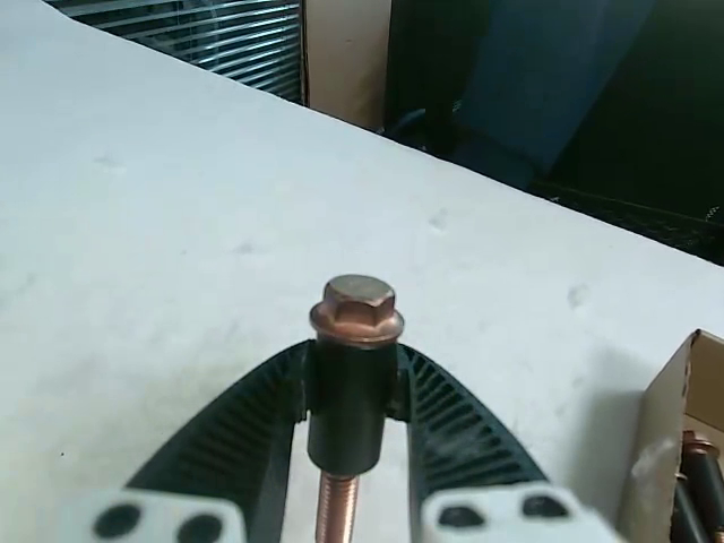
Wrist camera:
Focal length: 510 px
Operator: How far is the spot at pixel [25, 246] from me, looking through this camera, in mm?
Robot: 296 millimetres
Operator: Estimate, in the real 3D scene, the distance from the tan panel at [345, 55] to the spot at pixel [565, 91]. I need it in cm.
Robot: 86.2 centimetres
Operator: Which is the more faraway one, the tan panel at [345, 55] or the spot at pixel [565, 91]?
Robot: the tan panel at [345, 55]
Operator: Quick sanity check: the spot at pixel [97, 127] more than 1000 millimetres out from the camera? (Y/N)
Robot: N
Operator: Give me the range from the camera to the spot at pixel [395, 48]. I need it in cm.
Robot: 137.2 centimetres
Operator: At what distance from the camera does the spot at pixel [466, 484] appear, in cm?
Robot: 8.4 centimetres
